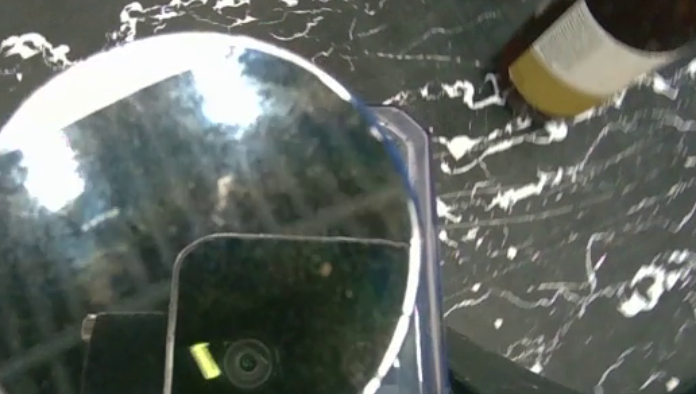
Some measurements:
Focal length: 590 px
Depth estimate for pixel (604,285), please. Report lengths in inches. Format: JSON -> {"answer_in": 16.4}
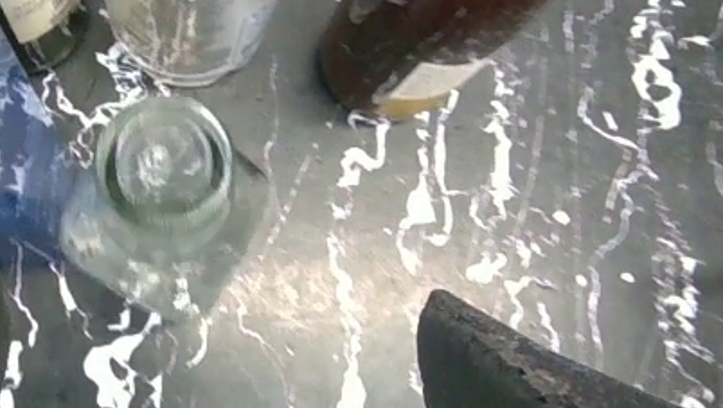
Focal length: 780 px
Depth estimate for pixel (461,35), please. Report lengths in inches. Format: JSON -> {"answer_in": 12.5}
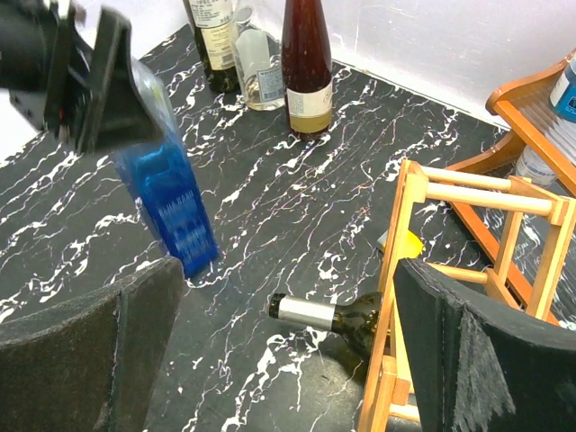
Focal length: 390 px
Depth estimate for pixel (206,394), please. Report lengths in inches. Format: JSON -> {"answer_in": 18.0}
